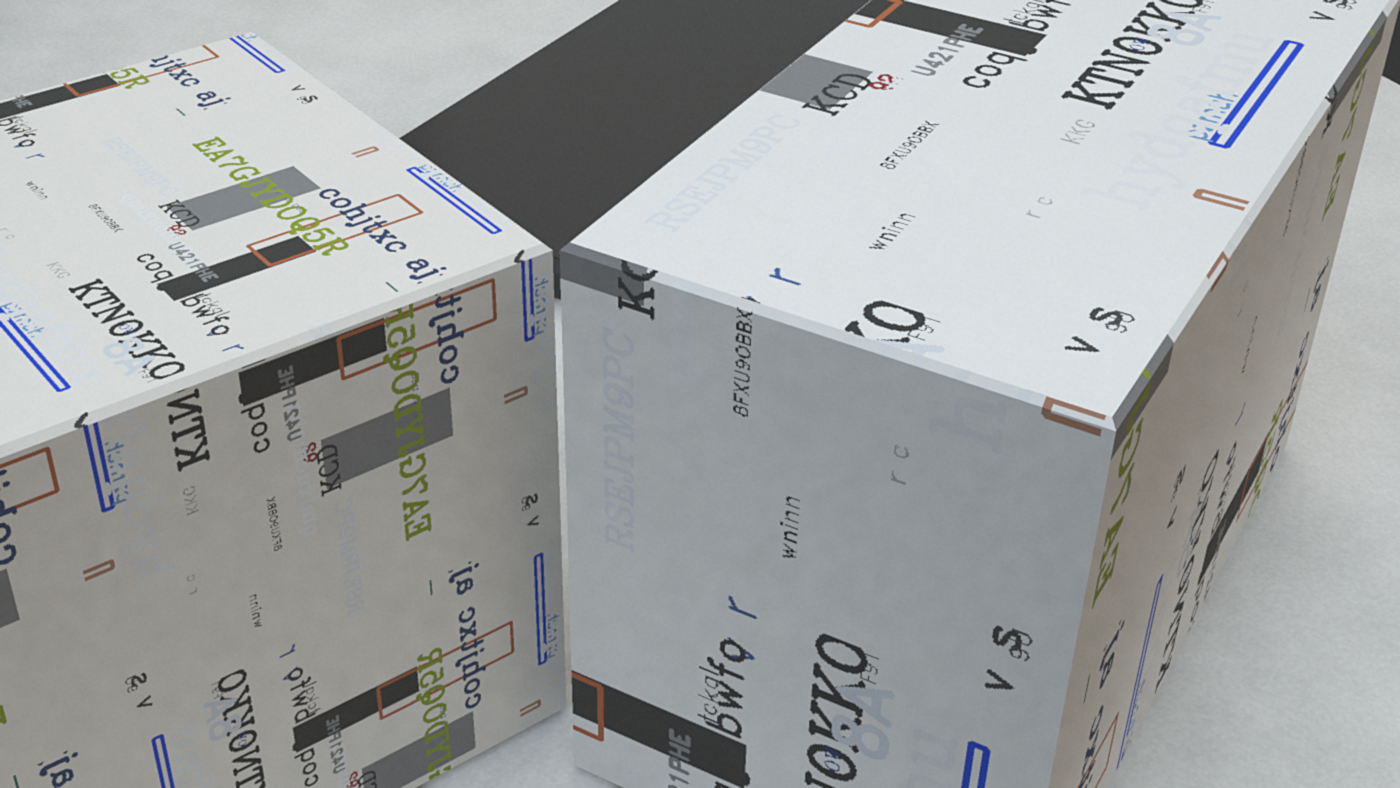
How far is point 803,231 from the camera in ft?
0.64

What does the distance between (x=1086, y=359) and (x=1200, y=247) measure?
0.087 feet

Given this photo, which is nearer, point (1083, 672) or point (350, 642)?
point (1083, 672)

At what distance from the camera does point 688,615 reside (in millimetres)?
211

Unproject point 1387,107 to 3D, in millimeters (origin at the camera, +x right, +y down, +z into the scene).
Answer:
(148, -62, 398)

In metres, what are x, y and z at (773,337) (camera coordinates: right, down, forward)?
(0.007, -0.006, 0.184)

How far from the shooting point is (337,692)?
216 millimetres

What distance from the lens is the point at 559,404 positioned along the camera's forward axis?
0.994 feet

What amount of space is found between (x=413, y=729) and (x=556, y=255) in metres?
0.12

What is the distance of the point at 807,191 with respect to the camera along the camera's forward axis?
202mm

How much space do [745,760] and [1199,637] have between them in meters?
0.08

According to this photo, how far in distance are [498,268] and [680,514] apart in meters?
0.03

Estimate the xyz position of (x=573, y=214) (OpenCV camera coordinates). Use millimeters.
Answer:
(-23, -33, 337)

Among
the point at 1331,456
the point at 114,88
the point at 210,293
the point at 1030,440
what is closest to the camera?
the point at 1030,440

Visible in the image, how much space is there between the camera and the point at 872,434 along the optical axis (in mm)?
184

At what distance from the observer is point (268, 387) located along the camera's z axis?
18.8cm

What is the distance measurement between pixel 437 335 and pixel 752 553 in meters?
0.04

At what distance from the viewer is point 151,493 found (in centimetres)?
18.5

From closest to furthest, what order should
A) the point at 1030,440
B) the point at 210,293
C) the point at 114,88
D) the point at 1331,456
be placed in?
the point at 1030,440
the point at 210,293
the point at 114,88
the point at 1331,456

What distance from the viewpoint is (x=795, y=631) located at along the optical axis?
0.668ft

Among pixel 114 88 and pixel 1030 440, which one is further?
pixel 114 88

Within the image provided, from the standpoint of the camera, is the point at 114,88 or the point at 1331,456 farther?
the point at 1331,456

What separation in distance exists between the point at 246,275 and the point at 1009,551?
85mm
